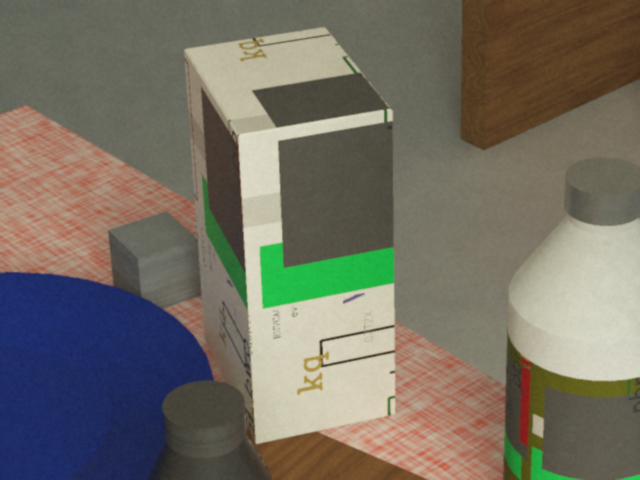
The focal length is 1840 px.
Q1. Depth reading at the box near (294, 229), in metres?
A1. 0.8 m

Q2. What's the z-distance of the cube near (156, 260) from the camera, in metres?
A2. 0.9 m

Q3. Tell me which of pixel (158, 159) and pixel (10, 465) is more distant from the lens.
A3. pixel (158, 159)

Q4. Checking: how far is pixel (510, 157) from my camera right now, in metres?
A4. 2.9 m

